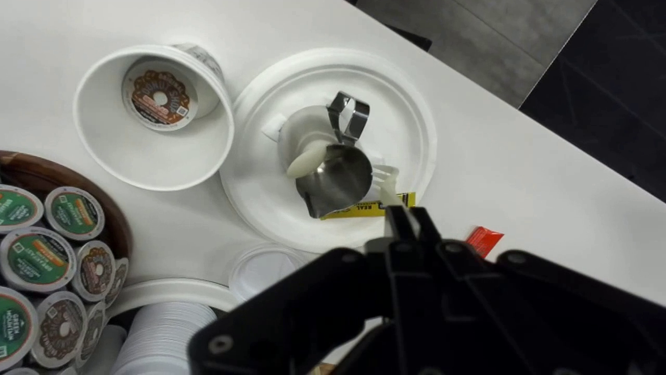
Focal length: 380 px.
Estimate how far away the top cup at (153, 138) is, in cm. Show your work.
Actual span ≈ 9.1 cm
Edges: (153, 45), (153, 190)
Span in the image = 190 − 45 = 145 px
Depth = focal length × actual span / span in the image = 380 × 9.1 / 145 = 23.8 cm
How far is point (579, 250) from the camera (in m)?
0.550
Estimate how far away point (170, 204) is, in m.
0.397
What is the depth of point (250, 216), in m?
0.402
